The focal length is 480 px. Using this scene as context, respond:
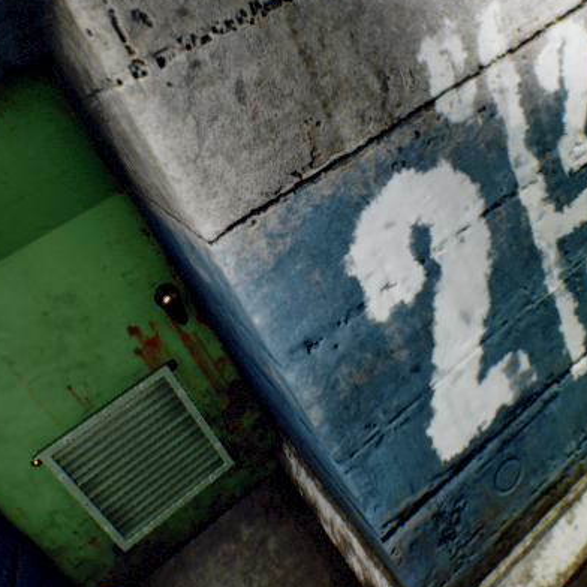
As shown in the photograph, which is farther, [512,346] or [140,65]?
[512,346]

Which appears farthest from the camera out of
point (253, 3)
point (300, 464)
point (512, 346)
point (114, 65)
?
point (300, 464)

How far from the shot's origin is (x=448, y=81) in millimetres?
1057

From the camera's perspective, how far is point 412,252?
1.16 metres

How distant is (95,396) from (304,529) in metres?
1.07

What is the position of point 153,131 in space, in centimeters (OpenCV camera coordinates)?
(-25, -29, 80)

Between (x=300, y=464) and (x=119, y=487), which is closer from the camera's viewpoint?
(x=119, y=487)

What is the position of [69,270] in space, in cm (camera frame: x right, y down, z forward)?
(-86, -10, 179)

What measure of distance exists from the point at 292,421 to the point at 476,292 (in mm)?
731

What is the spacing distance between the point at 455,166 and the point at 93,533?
2107 millimetres

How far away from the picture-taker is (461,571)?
162 centimetres

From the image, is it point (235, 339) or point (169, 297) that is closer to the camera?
point (235, 339)

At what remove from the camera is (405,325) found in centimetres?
122

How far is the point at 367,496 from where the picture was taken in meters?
1.34

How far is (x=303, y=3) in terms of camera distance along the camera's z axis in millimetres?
849

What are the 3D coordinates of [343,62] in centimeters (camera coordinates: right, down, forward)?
(10, -48, 93)

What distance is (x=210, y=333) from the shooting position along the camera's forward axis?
2.15 m

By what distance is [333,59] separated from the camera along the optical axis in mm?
913

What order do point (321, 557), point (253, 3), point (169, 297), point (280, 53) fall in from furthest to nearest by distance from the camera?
point (321, 557)
point (169, 297)
point (280, 53)
point (253, 3)

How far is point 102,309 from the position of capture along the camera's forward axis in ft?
6.24

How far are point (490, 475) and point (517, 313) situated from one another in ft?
1.64

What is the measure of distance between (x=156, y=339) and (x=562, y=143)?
1623 millimetres

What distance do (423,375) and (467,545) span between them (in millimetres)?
641
